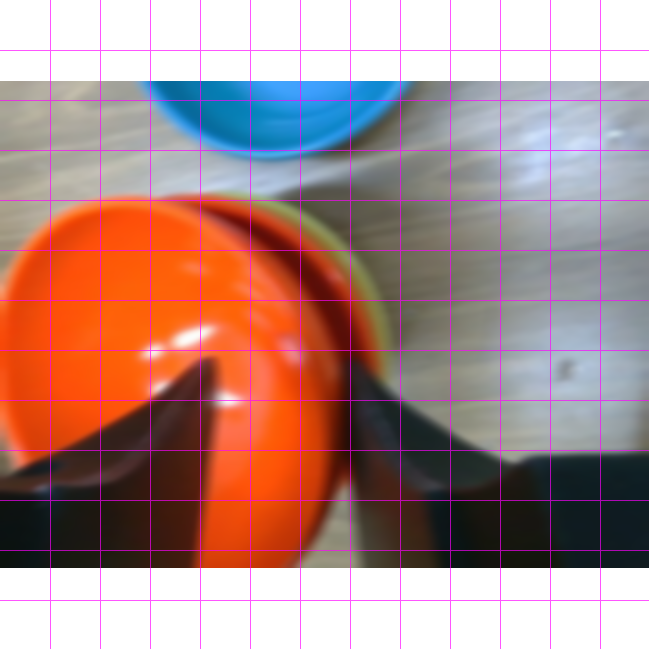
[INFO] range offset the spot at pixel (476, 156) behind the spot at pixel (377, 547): 111 mm
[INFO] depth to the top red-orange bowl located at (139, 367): 182 mm
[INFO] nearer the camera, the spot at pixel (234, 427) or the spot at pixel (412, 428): the spot at pixel (412, 428)
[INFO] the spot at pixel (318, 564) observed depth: 266 mm
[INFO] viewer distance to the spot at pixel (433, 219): 209 mm
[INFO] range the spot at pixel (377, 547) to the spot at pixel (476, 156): 160 mm
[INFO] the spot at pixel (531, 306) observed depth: 209 mm
